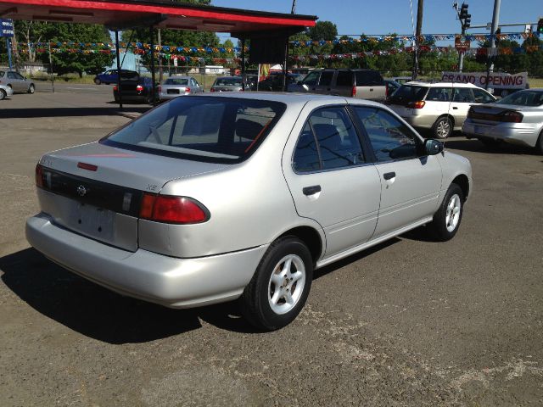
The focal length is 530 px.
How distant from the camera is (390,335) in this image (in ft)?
12.0

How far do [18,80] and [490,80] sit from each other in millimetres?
27835

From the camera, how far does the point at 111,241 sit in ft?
10.7

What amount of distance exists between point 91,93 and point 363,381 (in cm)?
3767

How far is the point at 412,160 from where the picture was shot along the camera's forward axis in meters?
4.88

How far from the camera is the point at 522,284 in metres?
4.68

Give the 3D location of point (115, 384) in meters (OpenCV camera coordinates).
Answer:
(-0.89, 1.04, 3.01)

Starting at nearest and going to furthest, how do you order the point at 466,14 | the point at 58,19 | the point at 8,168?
the point at 8,168
the point at 58,19
the point at 466,14

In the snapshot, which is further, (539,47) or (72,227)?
(539,47)

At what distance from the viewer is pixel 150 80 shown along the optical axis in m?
28.3

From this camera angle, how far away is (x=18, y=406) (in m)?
2.79

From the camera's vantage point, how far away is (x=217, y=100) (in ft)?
13.8

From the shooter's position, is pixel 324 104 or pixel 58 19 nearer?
pixel 324 104

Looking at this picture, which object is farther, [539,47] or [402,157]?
[539,47]

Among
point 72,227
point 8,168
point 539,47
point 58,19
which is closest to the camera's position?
point 72,227

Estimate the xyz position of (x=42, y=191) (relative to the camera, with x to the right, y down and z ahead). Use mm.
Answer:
(-1636, -88, 3758)

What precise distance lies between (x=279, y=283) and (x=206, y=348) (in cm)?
64

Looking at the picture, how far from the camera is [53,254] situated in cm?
353

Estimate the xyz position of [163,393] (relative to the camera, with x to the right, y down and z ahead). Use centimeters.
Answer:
(-60, 106, 293)

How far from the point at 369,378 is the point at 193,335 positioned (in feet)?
4.00

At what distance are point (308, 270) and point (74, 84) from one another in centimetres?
5404

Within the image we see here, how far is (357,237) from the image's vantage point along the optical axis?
4.28 metres

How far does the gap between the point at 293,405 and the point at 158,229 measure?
1.23m
